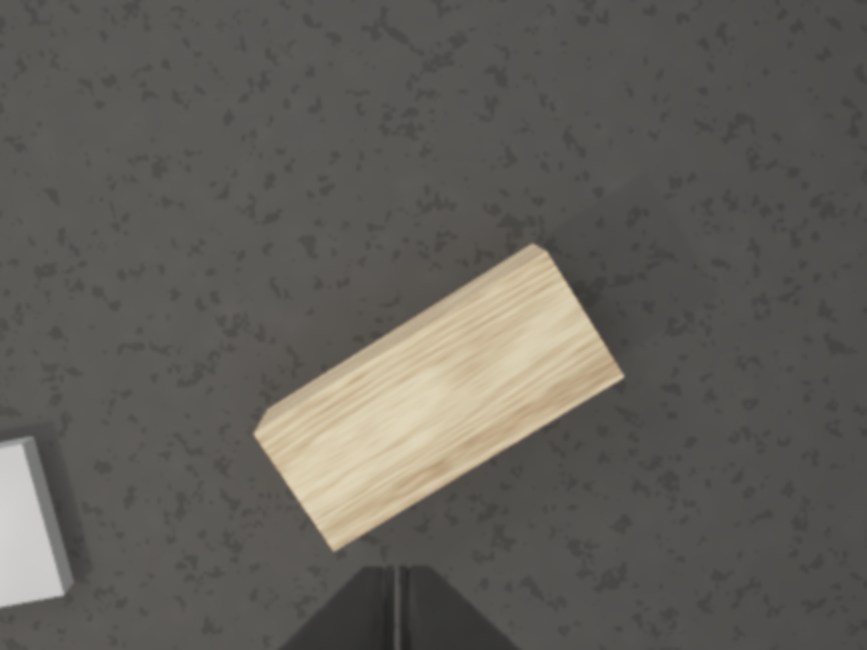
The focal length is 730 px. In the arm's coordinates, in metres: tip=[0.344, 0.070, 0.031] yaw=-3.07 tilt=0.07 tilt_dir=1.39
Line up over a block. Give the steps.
Block: at (437, 397)
Spot straight below the gripper: (400, 388)
Error right in the image: about 0.011 m
Error up in the image: about -0.003 m
Image right, in the arm's axes = (cos(yaw), sin(yaw)) = (cos(-3.07), sin(-3.07)) = (-0.997, -0.072)
Image up, in the arm's axes = (-sin(yaw), cos(yaw)) = (0.072, -0.997)
Move = error right * image right + error up * image up = 0.011 * (-0.997, -0.072) + (-0.003) * (0.072, -0.997) = (-0.011, 0.002) m
Target = tip + move = (0.344, 0.070) + (-0.011, 0.002) = (0.333, 0.072) m
Length of the move = sqrt((-0.011)^2 + 0.002^2) = 0.011 m
Lined up to begin with (within 0.02 m)? 0.011 < 0.02, so yes
